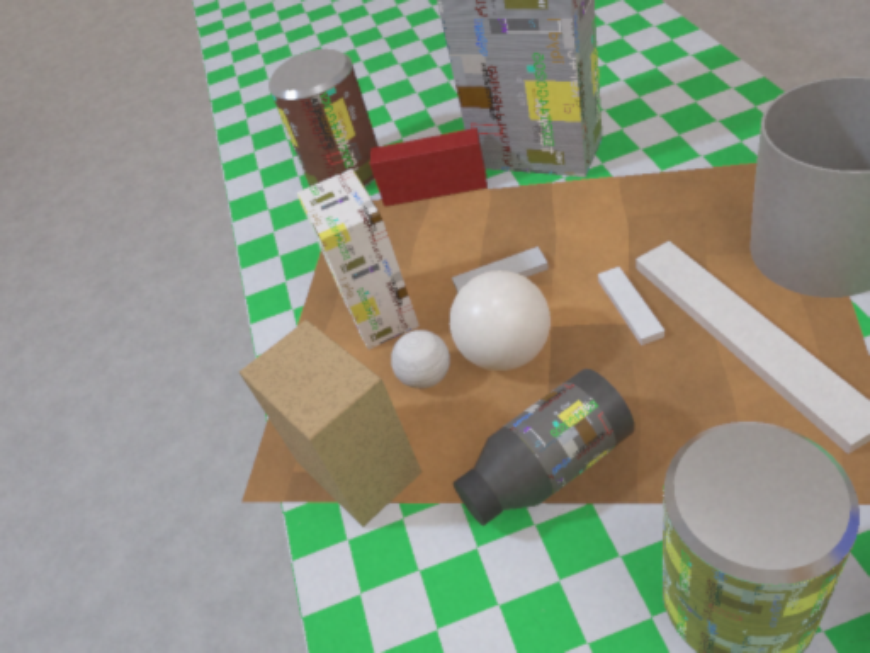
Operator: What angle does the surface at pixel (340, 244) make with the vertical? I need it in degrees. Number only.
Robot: 0
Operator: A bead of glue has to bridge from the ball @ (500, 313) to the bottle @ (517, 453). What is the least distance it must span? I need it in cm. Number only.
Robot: 3
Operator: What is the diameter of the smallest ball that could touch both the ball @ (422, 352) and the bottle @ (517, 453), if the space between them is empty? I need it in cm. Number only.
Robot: 7
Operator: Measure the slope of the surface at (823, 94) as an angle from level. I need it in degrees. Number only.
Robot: 90
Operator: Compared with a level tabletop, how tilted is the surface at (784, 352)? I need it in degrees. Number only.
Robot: 0
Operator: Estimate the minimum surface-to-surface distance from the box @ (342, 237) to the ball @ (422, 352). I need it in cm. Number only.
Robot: 3
